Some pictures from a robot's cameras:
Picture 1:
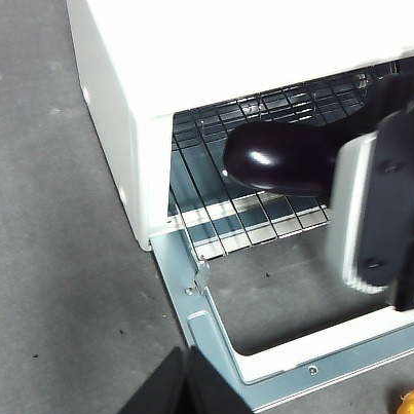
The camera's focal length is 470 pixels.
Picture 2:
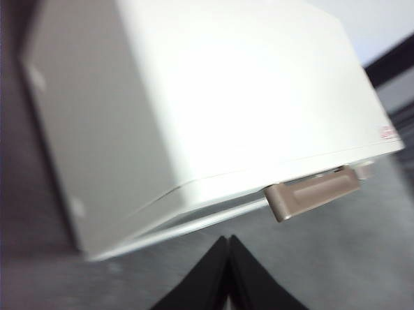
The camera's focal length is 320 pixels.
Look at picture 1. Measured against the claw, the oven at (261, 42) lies right.
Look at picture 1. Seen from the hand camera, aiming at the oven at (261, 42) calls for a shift up.
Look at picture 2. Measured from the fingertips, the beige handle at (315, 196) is 15.3 centimetres away.
